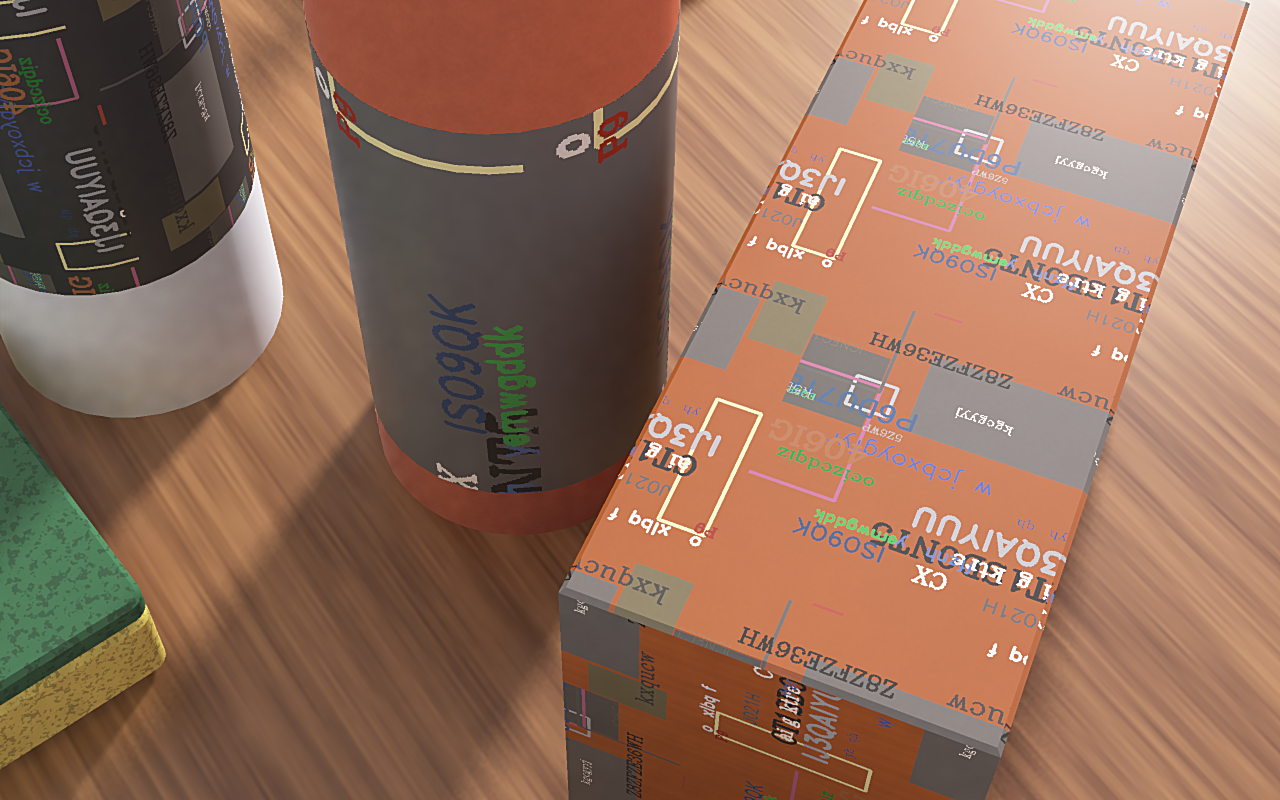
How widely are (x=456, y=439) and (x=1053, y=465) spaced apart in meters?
0.124

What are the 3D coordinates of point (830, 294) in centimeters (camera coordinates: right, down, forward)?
(2.9, -1.6, 28.4)

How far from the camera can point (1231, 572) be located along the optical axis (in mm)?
367

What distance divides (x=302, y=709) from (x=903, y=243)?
5.70 inches

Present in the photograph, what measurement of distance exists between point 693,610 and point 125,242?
0.152m

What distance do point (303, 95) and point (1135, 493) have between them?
0.214 m

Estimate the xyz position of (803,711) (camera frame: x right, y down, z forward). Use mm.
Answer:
(22, 42, 251)

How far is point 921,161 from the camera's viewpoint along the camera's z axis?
0.986 ft

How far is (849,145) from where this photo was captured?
303 millimetres

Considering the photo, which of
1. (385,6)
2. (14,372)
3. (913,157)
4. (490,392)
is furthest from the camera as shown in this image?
(14,372)

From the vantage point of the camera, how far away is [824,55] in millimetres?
453

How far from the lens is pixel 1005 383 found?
0.899 ft

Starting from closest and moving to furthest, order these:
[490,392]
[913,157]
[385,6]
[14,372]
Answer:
[385,6] < [913,157] < [490,392] < [14,372]

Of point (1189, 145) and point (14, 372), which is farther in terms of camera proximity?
point (14, 372)

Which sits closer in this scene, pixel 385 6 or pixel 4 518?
pixel 385 6

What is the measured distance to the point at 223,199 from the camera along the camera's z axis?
0.358 m

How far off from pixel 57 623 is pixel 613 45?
0.146 meters

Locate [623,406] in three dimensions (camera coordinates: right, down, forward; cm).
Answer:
(-0.3, 0.1, 35.0)

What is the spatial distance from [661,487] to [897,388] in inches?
1.54

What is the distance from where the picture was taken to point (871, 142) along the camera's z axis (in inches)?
11.93

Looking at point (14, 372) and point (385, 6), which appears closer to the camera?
point (385, 6)

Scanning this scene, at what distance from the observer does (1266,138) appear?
1.437 feet

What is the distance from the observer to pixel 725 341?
278mm
